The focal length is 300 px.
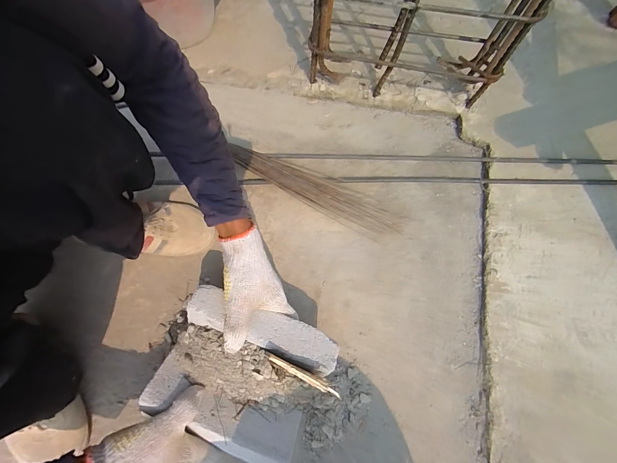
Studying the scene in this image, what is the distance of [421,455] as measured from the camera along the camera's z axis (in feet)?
1.444

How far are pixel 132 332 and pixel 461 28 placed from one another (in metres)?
0.924

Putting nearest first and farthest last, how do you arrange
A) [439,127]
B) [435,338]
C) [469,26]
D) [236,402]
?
1. [236,402]
2. [435,338]
3. [439,127]
4. [469,26]

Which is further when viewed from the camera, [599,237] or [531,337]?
[599,237]

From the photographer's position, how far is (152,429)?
12.67 inches

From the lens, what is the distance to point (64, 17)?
7.99 inches

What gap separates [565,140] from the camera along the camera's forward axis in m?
0.573

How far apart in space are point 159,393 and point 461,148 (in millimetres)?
642

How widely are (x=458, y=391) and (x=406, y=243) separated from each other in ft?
0.798

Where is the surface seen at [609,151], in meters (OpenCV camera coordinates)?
(0.577, -0.154, 0.571)

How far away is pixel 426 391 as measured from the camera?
46.4 centimetres

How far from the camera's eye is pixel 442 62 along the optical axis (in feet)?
1.950

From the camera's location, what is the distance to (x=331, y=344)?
1.262 ft

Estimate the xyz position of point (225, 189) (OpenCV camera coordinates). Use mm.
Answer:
(-96, -48, 342)

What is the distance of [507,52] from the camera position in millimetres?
476

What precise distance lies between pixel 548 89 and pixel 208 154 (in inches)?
27.32

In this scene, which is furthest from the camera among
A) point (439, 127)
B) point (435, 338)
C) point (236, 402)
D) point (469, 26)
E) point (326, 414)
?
point (469, 26)

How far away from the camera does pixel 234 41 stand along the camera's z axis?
666 mm

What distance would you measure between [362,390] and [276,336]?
196mm

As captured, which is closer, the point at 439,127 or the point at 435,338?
the point at 435,338

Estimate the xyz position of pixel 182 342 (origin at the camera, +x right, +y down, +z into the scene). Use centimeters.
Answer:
(-17.0, 15.0, 40.1)

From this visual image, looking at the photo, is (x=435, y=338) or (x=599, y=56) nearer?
(x=435, y=338)

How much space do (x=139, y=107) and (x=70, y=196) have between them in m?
0.122
